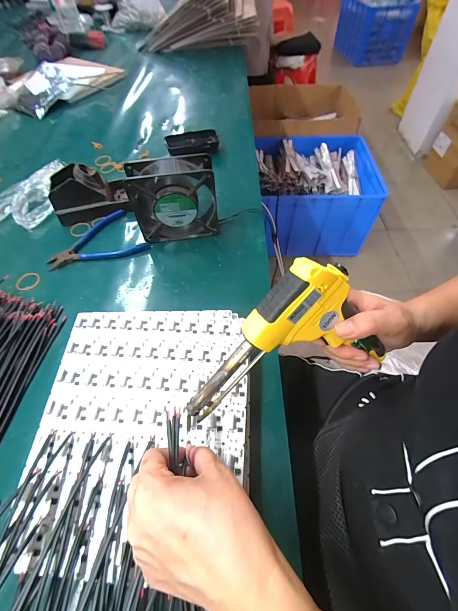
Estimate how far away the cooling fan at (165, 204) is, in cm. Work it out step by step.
Endpoints: (129, 203), (215, 193)
Physical size ≈ 12.9 cm
Size in pixels = √((215 − 129)² + (203 − 193)²) = 87 px
Focal length ≈ 300 px
Depth = focal length × physical size ÷ size in pixels = 300 × 12.9 ÷ 87 = 44.5 cm
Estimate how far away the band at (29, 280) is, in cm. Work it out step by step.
Endpoints: (15, 286), (40, 276)
Physical size ≈ 4.0 cm
Size in pixels = √((40 − 15)² + (286 − 276)²) = 27 px
Depth = focal length × physical size ÷ size in pixels = 300 × 4.0 ÷ 27 = 44.4 cm
